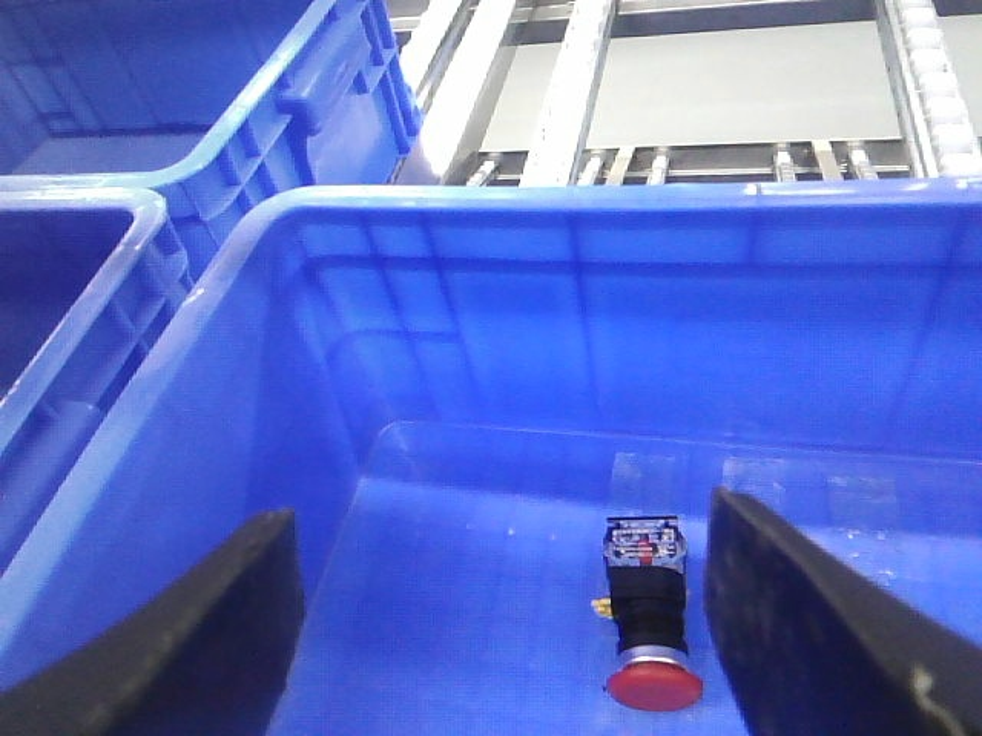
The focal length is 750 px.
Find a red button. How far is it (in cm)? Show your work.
Location: (646, 686)
Edges: (606, 686), (701, 686)
Apparent size = 701 - 606 = 95 px
Physical size ≈ 3.7 cm
Depth = focal length · physical size / apparent size = 750 · 3.7 / 95 = 29.2 cm
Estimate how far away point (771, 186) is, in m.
0.274
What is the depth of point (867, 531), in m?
0.340
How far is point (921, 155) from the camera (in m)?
0.538
